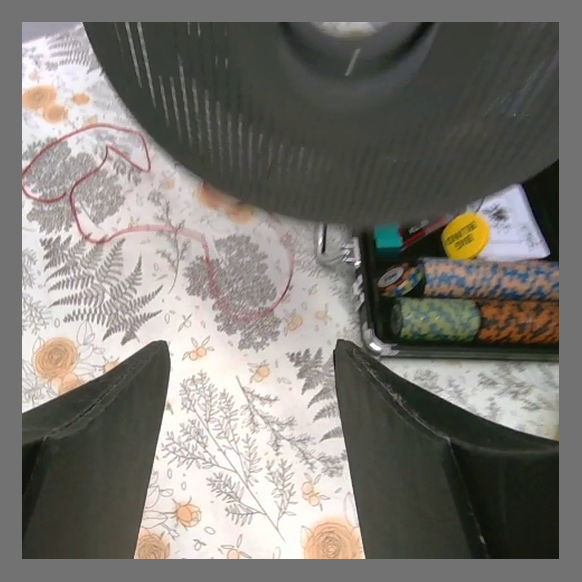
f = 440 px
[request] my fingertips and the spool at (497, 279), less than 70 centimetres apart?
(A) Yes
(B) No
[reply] A
